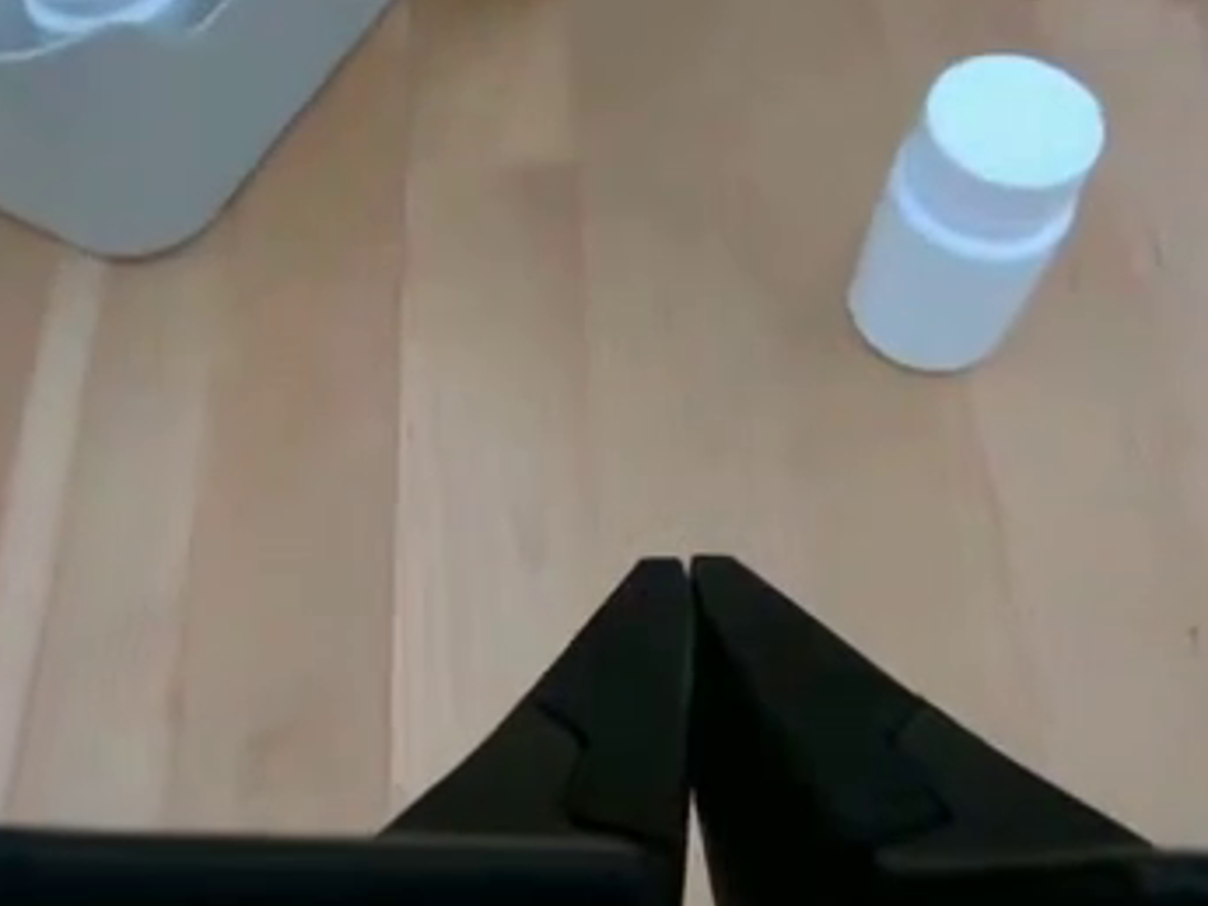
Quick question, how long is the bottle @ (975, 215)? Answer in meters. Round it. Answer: It's about 0.07 meters long.
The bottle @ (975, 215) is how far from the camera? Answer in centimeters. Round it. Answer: Depth: 23 centimeters.
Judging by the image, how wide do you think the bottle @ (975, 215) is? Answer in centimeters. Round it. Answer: Approximately 4 centimeters.
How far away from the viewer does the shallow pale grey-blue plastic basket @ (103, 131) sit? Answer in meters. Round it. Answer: I'd say 0.26 meters.
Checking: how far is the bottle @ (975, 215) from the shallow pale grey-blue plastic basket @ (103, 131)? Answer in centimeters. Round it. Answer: Roughly 19 centimeters.
